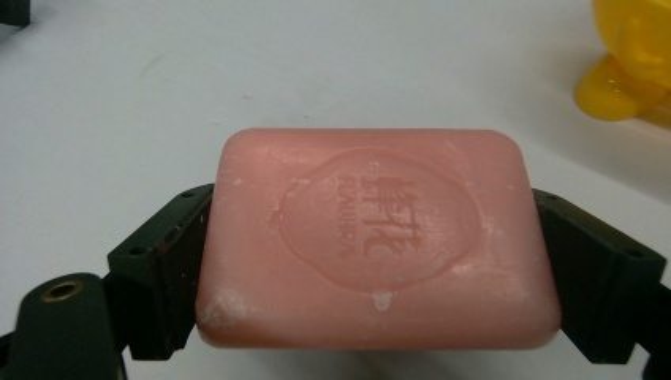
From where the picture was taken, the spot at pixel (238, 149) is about 83 millimetres away.
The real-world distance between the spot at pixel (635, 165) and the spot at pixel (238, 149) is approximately 170 millimetres.
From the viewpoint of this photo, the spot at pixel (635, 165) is 151 millimetres away.
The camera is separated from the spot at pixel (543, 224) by 80 millimetres.
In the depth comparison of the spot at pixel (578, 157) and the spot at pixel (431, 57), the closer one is the spot at pixel (578, 157).
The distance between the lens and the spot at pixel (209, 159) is 171 millimetres.
